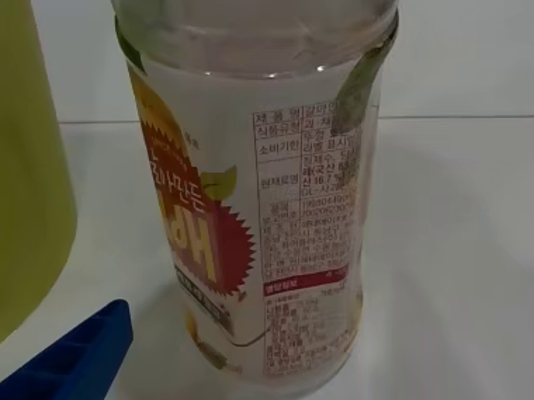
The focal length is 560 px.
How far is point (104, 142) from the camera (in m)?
0.308
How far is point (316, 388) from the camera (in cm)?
20.3
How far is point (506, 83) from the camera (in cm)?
37.4
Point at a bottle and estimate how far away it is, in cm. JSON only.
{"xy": [253, 82], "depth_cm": 11.1}
